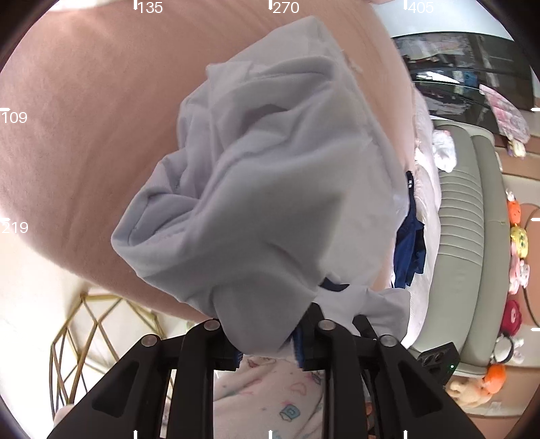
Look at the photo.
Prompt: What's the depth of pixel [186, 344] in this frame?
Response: Approximately 7 cm.

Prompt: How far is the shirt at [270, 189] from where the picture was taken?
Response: Around 7 cm.

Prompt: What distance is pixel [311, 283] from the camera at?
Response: Around 9 cm.

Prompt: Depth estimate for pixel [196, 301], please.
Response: About 9 cm from the camera.

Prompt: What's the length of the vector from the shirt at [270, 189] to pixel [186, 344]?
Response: roughly 7 cm

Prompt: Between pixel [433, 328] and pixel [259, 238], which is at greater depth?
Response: Pixel [433, 328] sits farther back.

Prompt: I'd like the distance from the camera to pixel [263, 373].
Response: Somewhere near 22 cm.

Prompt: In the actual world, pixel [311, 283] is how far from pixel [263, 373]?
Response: approx 21 cm

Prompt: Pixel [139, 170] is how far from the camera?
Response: 10 cm or so.

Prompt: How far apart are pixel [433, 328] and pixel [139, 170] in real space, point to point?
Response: Approximately 102 cm.

